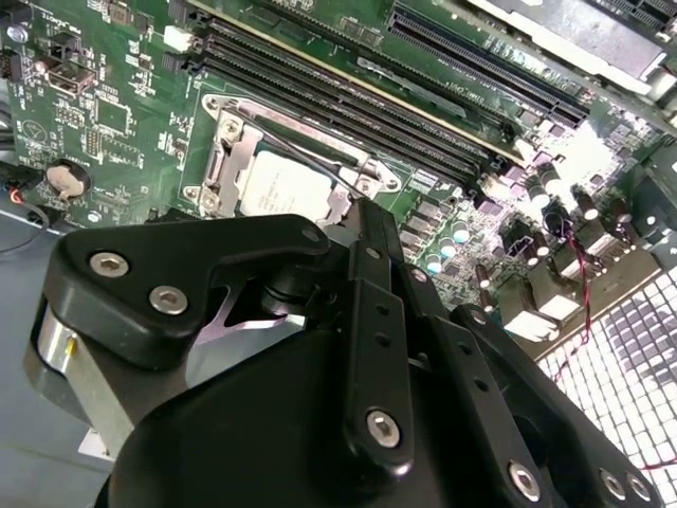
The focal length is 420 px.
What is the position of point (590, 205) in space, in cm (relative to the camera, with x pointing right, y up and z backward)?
(12.1, 2.1, -19.8)

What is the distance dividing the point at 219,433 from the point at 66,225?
0.832 ft

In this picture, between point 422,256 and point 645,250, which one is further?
point 422,256

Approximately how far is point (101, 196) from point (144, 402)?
0.211 metres

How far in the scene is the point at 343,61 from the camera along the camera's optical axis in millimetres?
158

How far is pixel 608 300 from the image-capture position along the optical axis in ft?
0.668

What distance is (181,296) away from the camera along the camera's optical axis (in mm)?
76

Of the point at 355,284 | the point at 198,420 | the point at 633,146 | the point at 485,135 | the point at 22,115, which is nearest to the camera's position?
the point at 198,420

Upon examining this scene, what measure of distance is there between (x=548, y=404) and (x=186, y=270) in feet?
0.285

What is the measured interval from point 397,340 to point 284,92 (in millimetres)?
136

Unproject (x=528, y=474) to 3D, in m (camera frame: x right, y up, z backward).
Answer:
(0.031, -0.037, -0.068)

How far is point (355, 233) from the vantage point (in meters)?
0.140

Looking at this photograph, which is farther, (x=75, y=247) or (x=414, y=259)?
(x=414, y=259)

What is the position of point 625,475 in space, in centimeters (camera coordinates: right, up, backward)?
(5.9, -4.6, -8.4)

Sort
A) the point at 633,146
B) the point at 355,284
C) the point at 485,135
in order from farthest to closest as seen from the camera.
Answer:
the point at 633,146, the point at 485,135, the point at 355,284

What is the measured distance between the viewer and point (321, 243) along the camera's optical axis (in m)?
0.115

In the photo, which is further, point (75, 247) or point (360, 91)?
point (360, 91)

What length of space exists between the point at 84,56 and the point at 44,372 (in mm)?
166

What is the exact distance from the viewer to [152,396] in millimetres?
70

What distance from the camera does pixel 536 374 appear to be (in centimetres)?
10.7

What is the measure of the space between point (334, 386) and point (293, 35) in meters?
0.136

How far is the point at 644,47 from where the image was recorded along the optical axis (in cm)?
10.0

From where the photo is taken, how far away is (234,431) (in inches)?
2.44
